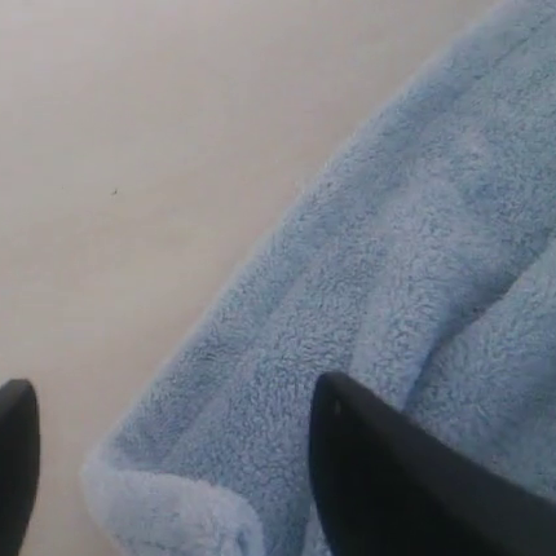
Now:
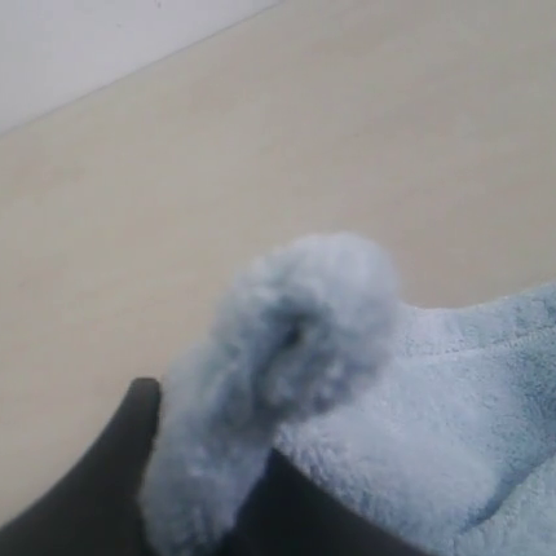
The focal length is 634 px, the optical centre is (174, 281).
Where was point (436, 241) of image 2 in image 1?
[172, 33]
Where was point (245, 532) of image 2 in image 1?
on the gripper
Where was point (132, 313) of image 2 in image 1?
out of view
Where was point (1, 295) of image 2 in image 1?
out of view
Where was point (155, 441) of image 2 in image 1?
on the gripper
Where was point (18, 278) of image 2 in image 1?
out of view
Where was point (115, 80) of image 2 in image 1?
out of view
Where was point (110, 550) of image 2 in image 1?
on the gripper
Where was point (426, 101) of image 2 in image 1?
out of view
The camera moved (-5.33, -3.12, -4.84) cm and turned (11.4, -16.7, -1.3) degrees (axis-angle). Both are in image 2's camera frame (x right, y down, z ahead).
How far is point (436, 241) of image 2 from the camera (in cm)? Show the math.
In image 1: (172, 33)
Lens distortion: small
Corrected for the turn = (172, 33) rotated by (-11.4, 16.7, 1.3) degrees = (362, 165)
Shift in y = 165 − 241 = -76 px
Pixels from centre = 165 − 281 = -116 px
Depth = (focal length × move down − pixels from centre × move ahead) ÷ shift = (634 × (-3.12) − (-116) × (-4.84)) ÷ (-76) = (-1978.08 − 561.44) ÷ (-76) = -2539.52 ÷ (-76) = 33.4 cm
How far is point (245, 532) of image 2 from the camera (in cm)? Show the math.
In image 1: it moves with the camera, so can't triangulate
Depth by eye ≈ 6.7 cm
